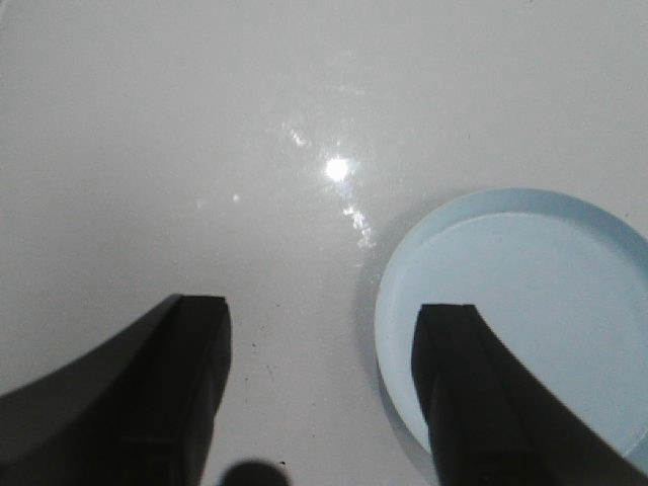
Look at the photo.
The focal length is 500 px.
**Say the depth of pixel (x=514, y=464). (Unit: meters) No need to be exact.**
Around 0.07 meters

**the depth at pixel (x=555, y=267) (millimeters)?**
Around 319 millimeters

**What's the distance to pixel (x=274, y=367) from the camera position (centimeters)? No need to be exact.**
Around 31 centimeters

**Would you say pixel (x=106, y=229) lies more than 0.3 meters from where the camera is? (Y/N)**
Y

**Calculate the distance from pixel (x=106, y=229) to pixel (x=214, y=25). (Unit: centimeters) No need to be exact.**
Around 19 centimeters

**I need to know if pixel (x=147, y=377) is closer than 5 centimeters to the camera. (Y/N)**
N

